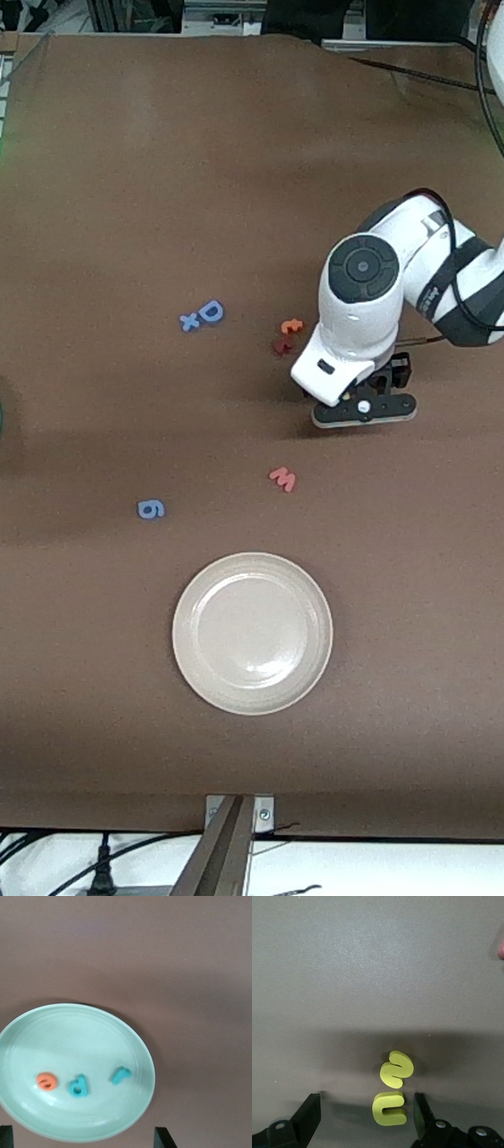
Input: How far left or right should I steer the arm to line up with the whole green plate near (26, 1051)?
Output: Just about 8.0 cm to the left.
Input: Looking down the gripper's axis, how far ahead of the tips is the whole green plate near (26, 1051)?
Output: Estimated 13.5 cm.
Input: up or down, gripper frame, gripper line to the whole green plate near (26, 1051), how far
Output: 3.7 cm up relative to the gripper axis.
